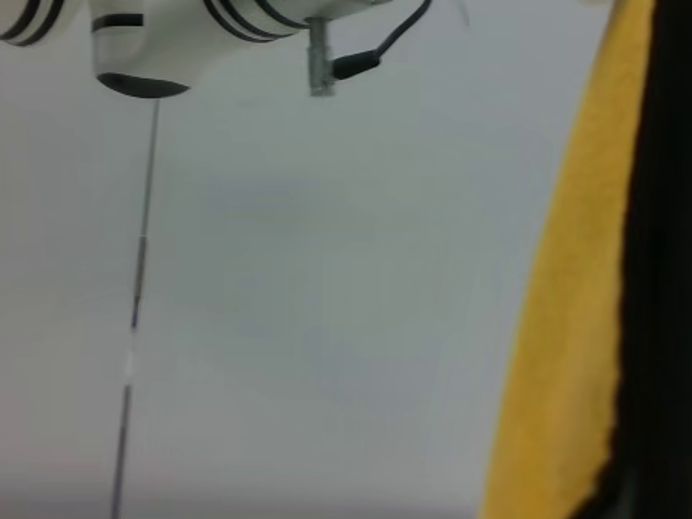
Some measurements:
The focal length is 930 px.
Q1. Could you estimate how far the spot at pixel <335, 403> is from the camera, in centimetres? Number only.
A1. 71.3

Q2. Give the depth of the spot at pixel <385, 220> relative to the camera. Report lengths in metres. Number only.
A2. 0.715

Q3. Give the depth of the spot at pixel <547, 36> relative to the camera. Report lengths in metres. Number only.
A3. 0.743

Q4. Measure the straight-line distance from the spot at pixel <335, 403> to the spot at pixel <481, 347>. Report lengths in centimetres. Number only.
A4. 12.8

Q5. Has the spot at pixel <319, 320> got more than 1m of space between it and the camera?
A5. No.

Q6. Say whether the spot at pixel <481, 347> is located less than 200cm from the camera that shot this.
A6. Yes.

